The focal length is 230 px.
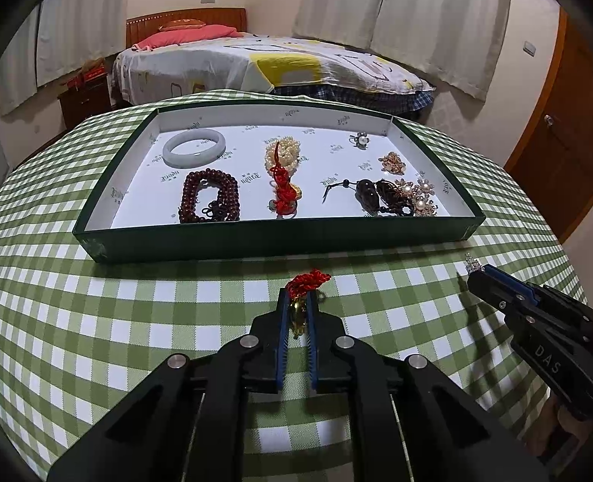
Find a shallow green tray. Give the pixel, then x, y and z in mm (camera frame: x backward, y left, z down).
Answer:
(267,242), at (-139, 17, 1)

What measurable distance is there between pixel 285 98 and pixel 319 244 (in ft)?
1.366

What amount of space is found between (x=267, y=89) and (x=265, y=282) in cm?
46.3

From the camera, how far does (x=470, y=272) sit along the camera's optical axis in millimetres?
143

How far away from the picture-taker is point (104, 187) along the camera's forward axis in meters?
0.134

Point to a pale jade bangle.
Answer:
(194, 147)

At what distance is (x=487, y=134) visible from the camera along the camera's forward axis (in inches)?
41.63

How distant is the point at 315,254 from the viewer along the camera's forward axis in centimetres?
15.9

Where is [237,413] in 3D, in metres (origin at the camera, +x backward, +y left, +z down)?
(-0.046, 0.015, 0.044)

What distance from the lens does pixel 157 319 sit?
11.3 centimetres

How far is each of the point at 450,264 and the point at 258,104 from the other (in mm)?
275

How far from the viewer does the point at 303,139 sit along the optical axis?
10.17 inches

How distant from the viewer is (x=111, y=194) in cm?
14.5

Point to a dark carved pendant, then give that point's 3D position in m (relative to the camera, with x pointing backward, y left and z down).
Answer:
[374,193], at (-0.190, -0.066, -0.040)

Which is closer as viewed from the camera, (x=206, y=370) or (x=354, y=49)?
(x=206, y=370)

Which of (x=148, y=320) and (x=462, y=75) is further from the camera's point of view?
(x=462, y=75)

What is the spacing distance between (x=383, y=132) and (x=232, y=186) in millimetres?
250

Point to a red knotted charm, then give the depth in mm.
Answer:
(283, 191), 178 mm

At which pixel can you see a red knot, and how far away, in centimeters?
(307, 282), 12.6 centimeters

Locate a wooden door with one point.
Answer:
(556,146)

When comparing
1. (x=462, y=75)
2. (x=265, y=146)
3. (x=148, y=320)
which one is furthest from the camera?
(x=462, y=75)

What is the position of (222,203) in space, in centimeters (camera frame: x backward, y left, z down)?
(-16.4, 5.4, -2.8)

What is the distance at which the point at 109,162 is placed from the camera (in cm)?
20.0
